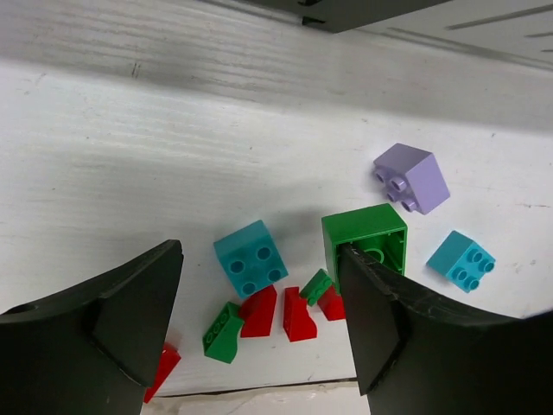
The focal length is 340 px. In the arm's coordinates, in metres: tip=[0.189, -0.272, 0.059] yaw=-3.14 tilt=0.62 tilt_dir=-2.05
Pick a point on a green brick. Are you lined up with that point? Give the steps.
Green brick: pixel (321, 281)
Spot straight below the gripper: (233, 212)
Gap right in the image ≈ 0.054 m
Gap up in the image ≈ -0.050 m
Image right, in the arm's axes = (cos(yaw), sin(yaw)) = (cos(-3.14), sin(-3.14)) = (-1.000, -0.002)
Image up, in the arm's axes = (-sin(yaw), cos(yaw)) = (0.002, -1.000)
Move = gap right × image right + gap up × image up = 0.054 × (-1.000, -0.002) + (-0.050) × (0.002, -1.000) = (-0.054, 0.050) m
Target = tip + move = (0.189, -0.272) + (-0.054, 0.050) = (0.135, -0.222) m
Length of the move = √((-0.054)² + 0.050²) = 0.074 m
Lined up (within 0.02 m)? 0.074 ≥ 0.02, so no
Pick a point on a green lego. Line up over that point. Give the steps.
Green lego: pixel (219, 339)
Spot straight below the gripper: (233, 212)
Gap right in the image ≈ -0.014 m
Gap up in the image ≈ -0.076 m
Image right, in the arm's axes = (cos(yaw), sin(yaw)) = (cos(-3.14), sin(-3.14)) = (-1.000, -0.002)
Image up, in the arm's axes = (-sin(yaw), cos(yaw)) = (0.002, -1.000)
Move = gap right × image right + gap up × image up = -0.014 × (-1.000, -0.002) + (-0.076) × (0.002, -1.000) = (0.014, 0.076) m
Target = tip + move = (0.189, -0.272) + (0.014, 0.076) = (0.203, -0.196) m
Length of the move = √(0.014² + 0.076²) = 0.077 m
Lined up to begin with (within 0.02 m)? 0.077 ≥ 0.02, so no
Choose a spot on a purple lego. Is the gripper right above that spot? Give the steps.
Purple lego: pixel (409, 173)
Spot straight below the gripper: (233, 212)
Gap right in the image ≈ 0.089 m
Gap up in the image ≈ 0.024 m
Image right, in the arm's axes = (cos(yaw), sin(yaw)) = (cos(-3.14), sin(-3.14)) = (-1.000, -0.002)
Image up, in the arm's axes = (-sin(yaw), cos(yaw)) = (0.002, -1.000)
Move = gap right × image right + gap up × image up = 0.089 × (-1.000, -0.002) + 0.024 × (0.002, -1.000) = (-0.089, -0.024) m
Target = tip + move = (0.189, -0.272) + (-0.089, -0.024) = (0.100, -0.296) m
Length of the move = √((-0.089)² + (-0.024)²) = 0.092 m
Lined up (within 0.02 m)? 0.092 ≥ 0.02, so no
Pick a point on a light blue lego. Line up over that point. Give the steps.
Light blue lego: pixel (460, 258)
Spot straight below the gripper: (233, 212)
Gap right in the image ≈ 0.151 m
Gap up in the image ≈ -0.042 m
Image right, in the arm's axes = (cos(yaw), sin(yaw)) = (cos(-3.14), sin(-3.14)) = (-1.000, -0.002)
Image up, in the arm's axes = (-sin(yaw), cos(yaw)) = (0.002, -1.000)
Move = gap right × image right + gap up × image up = 0.151 × (-1.000, -0.002) + (-0.042) × (0.002, -1.000) = (-0.151, 0.042) m
Target = tip + move = (0.189, -0.272) + (-0.151, 0.042) = (0.038, -0.230) m
Length of the move = √((-0.151)² + 0.042²) = 0.157 m
Lined up to begin with (within 0.02 m)? 0.157 ≥ 0.02, so no
